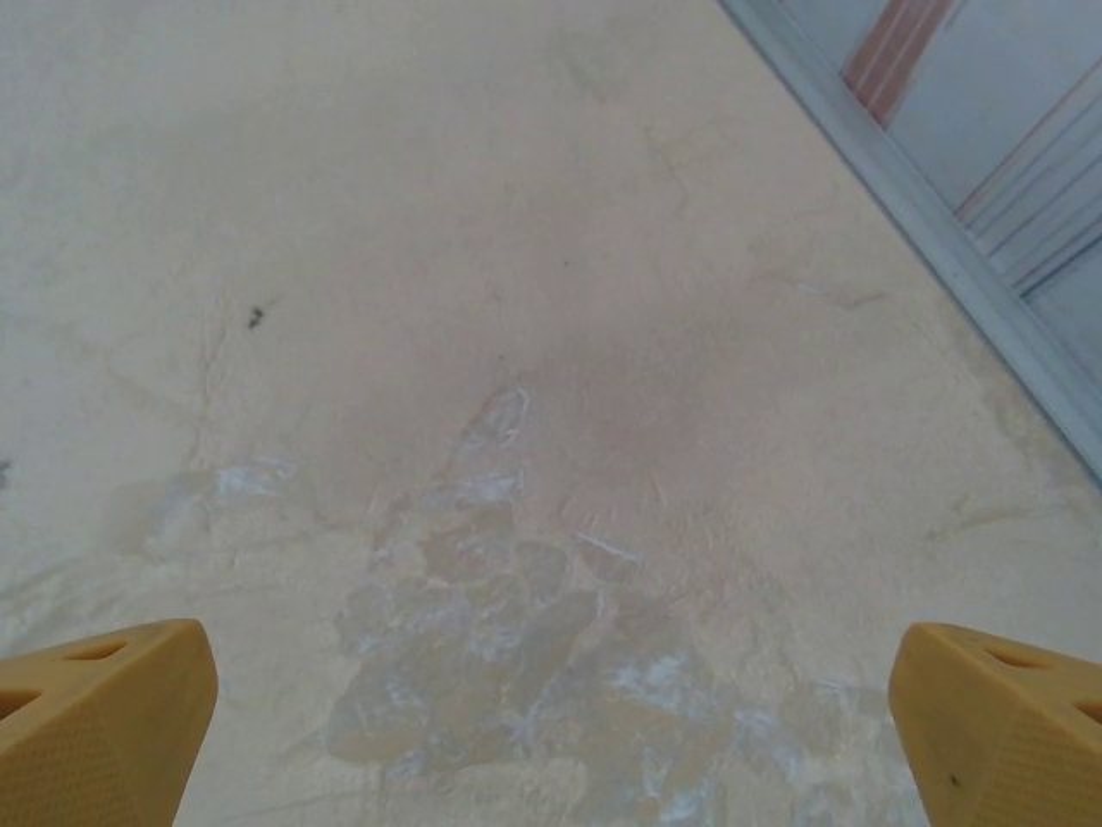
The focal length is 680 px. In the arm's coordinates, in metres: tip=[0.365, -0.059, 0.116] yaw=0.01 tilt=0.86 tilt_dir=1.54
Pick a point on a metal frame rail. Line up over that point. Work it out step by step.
Metal frame rail: pixel (915, 209)
Where the gripper would land: (539, 673)
Gap right in the image ≈ 0.144 m
Gap up in the image ≈ 0.167 m
Image right, in the arm's axes = (cos(yaw), sin(yaw)) = (cos(0.01), sin(0.01)) = (1.000, 0.010)
Image up, in the arm's axes = (-sin(yaw), cos(yaw)) = (-0.010, 1.000)
Move = gap right × image right + gap up × image up = 0.144 × (1.000, 0.010) + 0.167 × (-0.010, 1.000) = (0.142, 0.168) m
Goal = tip + move = (0.365, -0.059) + (0.142, 0.168) = (0.507, 0.109) m
Length of the move = √(0.142² + 0.168²) = 0.220 m
Already lined up (within 0.02 m)? 0.220 ≥ 0.02, so no
